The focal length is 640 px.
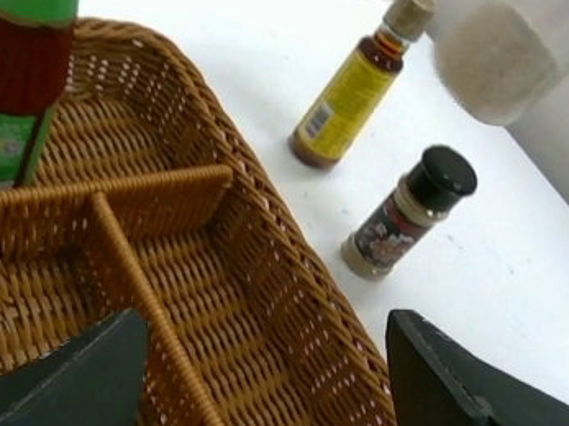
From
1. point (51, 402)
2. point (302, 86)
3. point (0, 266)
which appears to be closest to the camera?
point (51, 402)

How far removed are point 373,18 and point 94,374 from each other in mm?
711

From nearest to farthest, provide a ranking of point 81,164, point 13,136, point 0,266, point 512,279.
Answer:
point 13,136
point 0,266
point 81,164
point 512,279

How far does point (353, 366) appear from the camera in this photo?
331mm

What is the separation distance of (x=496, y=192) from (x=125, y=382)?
0.57m

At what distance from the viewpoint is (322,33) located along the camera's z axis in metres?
0.68

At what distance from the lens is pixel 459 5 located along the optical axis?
2.773 ft

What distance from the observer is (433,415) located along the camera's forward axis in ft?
0.34

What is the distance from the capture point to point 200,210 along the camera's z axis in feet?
1.27

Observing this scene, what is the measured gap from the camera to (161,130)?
1.417 feet

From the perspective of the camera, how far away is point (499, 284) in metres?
0.54

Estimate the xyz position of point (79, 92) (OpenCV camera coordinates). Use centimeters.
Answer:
(-13.3, -7.8, 42.0)

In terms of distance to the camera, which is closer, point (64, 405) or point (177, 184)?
point (64, 405)

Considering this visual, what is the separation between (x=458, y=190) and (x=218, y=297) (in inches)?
6.39

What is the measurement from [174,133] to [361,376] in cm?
20.1

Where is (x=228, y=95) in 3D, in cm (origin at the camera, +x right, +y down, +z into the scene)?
(-4.5, -9.5, 52.7)

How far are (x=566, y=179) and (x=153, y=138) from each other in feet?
1.76

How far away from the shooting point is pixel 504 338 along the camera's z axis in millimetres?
497

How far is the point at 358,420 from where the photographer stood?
0.33 metres

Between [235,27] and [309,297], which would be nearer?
[309,297]

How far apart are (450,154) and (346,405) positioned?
0.18 meters

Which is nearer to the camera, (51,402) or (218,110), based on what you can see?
(51,402)

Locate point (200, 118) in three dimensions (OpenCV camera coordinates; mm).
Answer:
(-51, -58, 397)
